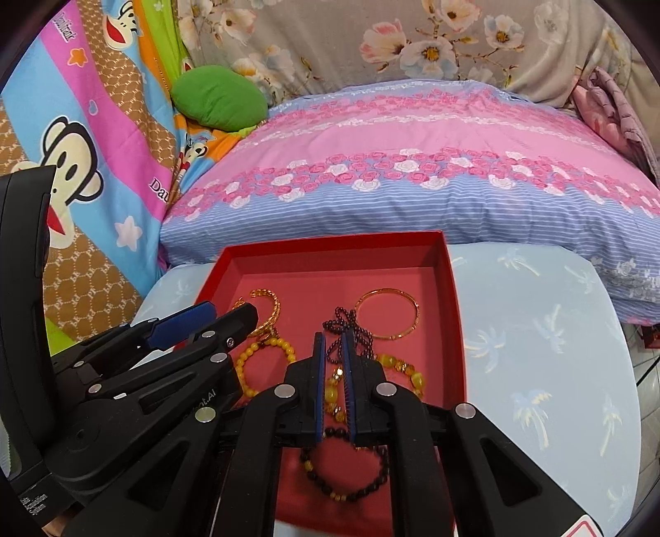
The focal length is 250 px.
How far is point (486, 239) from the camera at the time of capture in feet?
0.895

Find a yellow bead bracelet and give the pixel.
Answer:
(264,364)

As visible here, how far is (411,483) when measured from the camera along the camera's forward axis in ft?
0.136

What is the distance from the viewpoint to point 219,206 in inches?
15.13

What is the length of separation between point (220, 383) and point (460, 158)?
412mm

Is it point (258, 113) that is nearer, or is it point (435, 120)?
point (435, 120)

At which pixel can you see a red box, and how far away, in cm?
(454, 298), 17.3 cm

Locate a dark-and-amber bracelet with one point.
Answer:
(345, 471)

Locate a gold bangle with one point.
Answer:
(387, 314)

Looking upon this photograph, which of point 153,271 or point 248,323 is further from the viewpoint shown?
point 153,271

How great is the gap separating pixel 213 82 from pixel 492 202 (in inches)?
32.45

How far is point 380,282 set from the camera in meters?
0.255

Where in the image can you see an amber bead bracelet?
[398,366]

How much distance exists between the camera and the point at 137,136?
34.9 centimetres

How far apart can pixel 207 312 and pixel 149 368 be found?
0.295 feet

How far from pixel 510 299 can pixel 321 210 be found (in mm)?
240

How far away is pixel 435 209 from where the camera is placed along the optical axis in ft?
0.913

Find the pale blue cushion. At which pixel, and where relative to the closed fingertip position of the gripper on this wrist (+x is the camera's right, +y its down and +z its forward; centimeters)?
[536,351], offset (17.8, 2.8, 3.3)

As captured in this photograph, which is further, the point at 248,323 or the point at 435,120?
the point at 435,120

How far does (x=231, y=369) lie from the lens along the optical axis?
8.4 centimetres

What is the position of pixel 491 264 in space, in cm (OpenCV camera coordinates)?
(17.1, -1.5, 23.5)

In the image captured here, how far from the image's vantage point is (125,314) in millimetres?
311

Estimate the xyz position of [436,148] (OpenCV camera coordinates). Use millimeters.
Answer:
(175, -216, 362)
